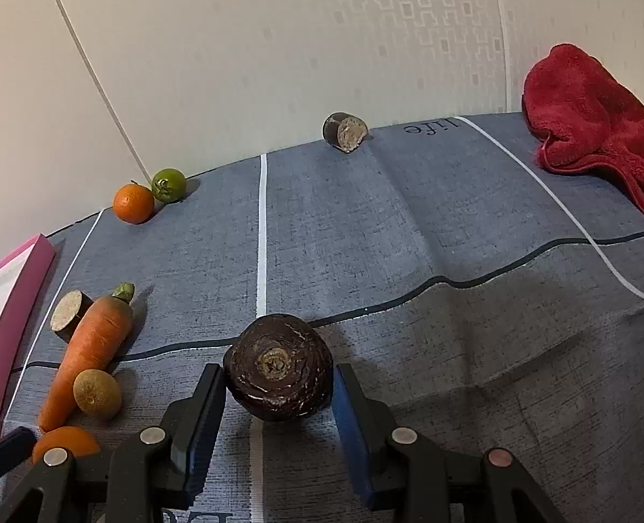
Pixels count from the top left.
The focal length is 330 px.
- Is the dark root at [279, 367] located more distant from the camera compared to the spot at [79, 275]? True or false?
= false
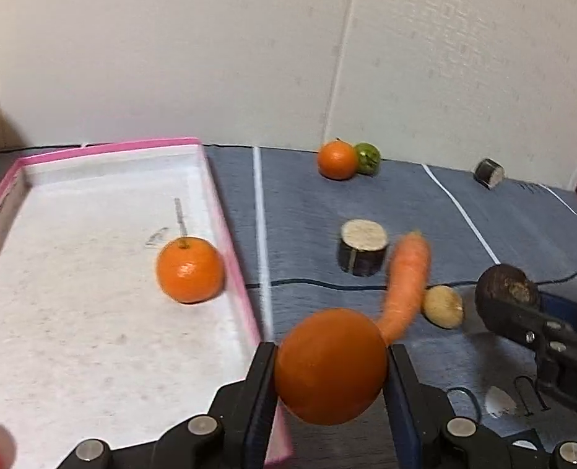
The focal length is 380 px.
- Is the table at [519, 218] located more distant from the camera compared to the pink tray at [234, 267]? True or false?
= true
